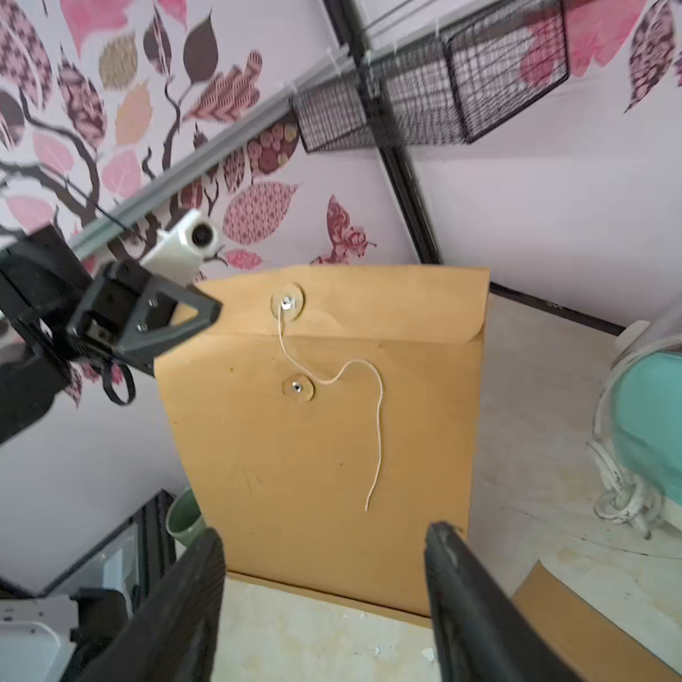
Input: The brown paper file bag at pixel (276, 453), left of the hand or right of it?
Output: Left.
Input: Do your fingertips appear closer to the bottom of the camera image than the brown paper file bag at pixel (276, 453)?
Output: Yes.
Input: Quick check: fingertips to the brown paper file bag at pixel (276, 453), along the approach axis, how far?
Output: Around 15.0 cm.
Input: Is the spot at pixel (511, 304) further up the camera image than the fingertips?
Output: Yes.
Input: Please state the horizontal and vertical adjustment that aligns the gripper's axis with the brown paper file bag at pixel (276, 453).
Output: 3.6 cm left, then 11.4 cm down.
